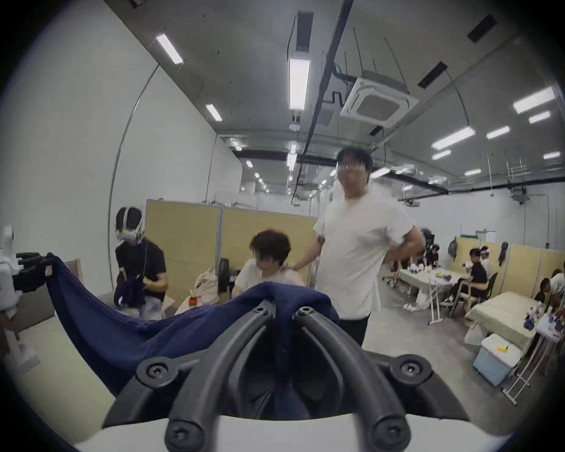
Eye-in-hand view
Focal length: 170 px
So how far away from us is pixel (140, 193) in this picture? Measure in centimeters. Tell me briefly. Looking through the camera, pixel (140, 193) is about 158.6 cm away.
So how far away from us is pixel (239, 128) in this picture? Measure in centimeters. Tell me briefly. Looking through the camera, pixel (239, 128) is about 658.7 cm away.
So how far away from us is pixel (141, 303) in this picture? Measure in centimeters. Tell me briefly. Looking through the camera, pixel (141, 303) is about 91.5 cm away.
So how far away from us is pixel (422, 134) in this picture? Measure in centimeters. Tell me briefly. Looking through the camera, pixel (422, 134) is about 438.4 cm away.
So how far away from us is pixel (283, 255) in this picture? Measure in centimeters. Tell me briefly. Looking through the camera, pixel (283, 255) is about 109.7 cm away.
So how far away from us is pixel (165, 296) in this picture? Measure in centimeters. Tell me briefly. Looking through the camera, pixel (165, 296) is about 132.4 cm away.
